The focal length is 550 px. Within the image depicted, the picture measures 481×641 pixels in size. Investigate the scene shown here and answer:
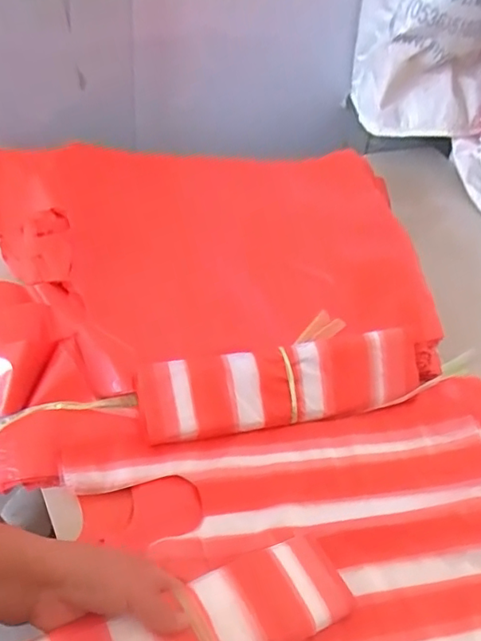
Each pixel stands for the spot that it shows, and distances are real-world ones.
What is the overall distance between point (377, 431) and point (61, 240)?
41.5cm

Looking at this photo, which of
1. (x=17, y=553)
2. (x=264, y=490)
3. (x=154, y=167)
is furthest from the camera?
(x=154, y=167)

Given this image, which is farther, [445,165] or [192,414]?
[445,165]

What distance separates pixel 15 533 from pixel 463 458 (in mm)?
457

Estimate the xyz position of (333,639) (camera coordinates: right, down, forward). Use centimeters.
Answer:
(8.2, 27.8, 41.8)

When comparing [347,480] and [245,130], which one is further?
[245,130]

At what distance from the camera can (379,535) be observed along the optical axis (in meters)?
0.504

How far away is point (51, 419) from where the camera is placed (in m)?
0.538

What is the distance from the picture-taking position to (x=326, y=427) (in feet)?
1.927

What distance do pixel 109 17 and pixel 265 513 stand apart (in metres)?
0.652

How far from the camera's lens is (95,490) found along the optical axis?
0.497m

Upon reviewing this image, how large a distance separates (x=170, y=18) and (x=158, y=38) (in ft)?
0.085

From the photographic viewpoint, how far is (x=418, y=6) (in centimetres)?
84.2

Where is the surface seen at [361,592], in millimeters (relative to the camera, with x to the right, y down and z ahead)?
(115, 254, 462)

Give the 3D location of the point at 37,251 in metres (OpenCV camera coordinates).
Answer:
(-0.230, -0.060, 0.670)

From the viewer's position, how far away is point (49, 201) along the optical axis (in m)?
0.731

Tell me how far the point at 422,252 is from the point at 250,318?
47.5 centimetres

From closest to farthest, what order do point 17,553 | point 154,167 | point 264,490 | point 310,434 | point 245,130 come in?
point 17,553
point 264,490
point 310,434
point 154,167
point 245,130

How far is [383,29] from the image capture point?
35.68 inches

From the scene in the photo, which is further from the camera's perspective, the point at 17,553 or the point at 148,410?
the point at 148,410

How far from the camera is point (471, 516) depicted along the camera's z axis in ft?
1.734

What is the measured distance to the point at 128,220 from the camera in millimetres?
701

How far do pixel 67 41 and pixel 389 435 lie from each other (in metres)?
0.597
